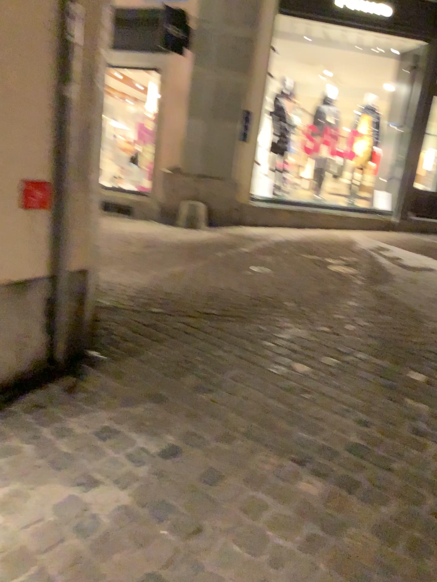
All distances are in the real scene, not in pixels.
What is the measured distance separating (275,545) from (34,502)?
768 millimetres

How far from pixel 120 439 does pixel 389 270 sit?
3.67 metres

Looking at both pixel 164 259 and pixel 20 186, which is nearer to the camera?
pixel 20 186

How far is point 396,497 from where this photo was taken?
167cm

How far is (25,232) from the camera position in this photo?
212cm

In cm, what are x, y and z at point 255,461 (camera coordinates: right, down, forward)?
(14, 66, 179)

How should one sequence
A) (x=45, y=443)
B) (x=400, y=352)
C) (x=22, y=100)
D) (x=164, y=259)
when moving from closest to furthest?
(x=45, y=443) → (x=22, y=100) → (x=400, y=352) → (x=164, y=259)

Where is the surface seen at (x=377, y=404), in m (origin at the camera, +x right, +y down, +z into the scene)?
(0.73, 0.55, 2.20)

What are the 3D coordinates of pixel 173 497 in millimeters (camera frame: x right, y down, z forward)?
(-148, 709, 1605)

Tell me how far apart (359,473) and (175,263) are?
2969 mm

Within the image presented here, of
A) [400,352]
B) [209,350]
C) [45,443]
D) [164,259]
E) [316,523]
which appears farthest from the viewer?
[164,259]

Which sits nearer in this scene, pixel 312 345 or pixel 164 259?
pixel 312 345

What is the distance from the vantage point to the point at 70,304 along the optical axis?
8.02 ft

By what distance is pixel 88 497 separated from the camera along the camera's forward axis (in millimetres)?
1573

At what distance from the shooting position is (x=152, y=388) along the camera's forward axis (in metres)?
2.20

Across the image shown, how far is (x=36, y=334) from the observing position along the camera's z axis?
7.54 ft

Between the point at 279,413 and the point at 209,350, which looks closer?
the point at 279,413

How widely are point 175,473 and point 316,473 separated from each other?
51 centimetres

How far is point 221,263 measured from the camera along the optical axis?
15.0 feet

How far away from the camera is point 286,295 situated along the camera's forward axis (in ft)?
12.0

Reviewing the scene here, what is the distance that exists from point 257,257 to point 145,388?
2977 millimetres

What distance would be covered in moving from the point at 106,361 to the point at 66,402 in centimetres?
38

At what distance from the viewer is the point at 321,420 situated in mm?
2051
